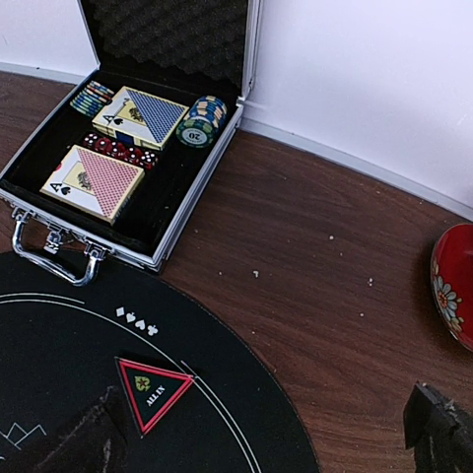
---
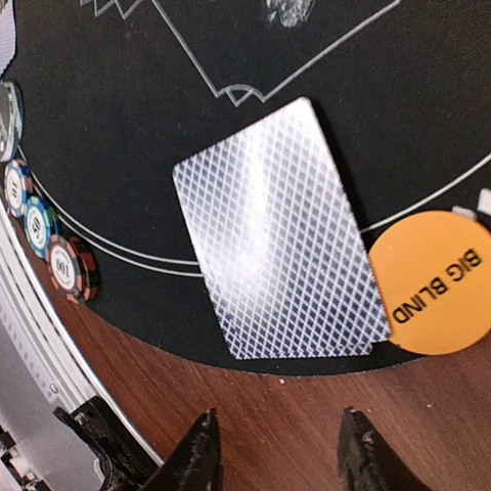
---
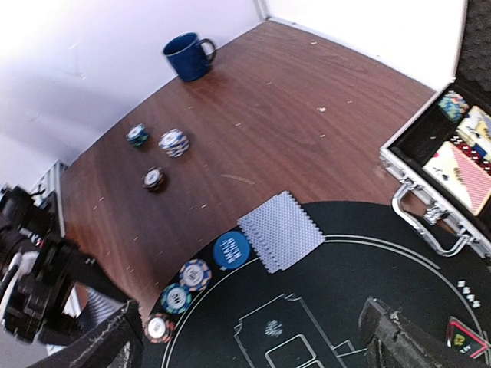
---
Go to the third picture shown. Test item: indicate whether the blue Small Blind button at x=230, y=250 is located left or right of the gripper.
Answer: left
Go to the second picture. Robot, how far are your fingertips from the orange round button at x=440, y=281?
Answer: around 6.6 centimeters
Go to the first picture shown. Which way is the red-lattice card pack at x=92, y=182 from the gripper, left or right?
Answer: left
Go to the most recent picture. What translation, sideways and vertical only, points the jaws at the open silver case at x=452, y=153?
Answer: right: 26.2 centimeters; up: 1.4 centimeters
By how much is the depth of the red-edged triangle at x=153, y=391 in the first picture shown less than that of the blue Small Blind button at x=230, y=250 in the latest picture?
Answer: 8.0 centimeters
